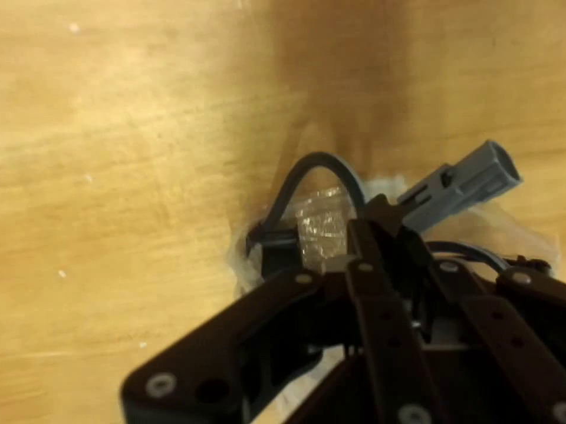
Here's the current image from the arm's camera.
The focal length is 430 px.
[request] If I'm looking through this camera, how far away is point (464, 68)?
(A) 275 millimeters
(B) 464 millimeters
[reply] A
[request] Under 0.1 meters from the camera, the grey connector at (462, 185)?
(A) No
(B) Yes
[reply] A
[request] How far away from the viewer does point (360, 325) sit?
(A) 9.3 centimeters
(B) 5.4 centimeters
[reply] A
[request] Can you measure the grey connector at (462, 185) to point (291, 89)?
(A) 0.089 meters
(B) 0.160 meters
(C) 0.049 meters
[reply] B
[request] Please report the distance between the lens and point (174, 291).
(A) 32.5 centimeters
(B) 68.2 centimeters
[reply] A
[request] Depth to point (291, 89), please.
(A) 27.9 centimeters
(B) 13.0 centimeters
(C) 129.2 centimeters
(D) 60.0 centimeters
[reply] A
